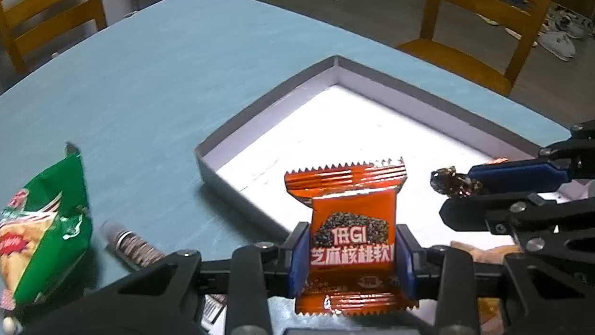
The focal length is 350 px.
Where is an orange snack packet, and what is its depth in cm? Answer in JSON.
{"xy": [351, 277], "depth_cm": 14.0}
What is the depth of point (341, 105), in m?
0.363
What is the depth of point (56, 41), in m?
0.939
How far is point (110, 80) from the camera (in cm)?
38.4
